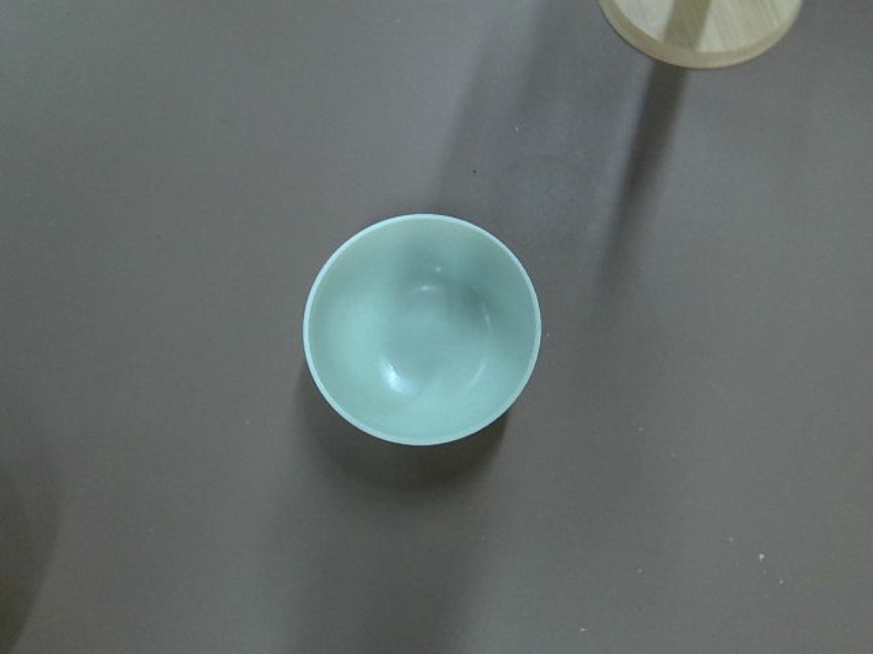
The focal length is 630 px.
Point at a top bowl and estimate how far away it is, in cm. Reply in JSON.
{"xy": [423, 314], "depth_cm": 41.5}
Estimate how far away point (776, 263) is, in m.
0.418
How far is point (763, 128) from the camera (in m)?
0.440
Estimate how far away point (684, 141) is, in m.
0.440
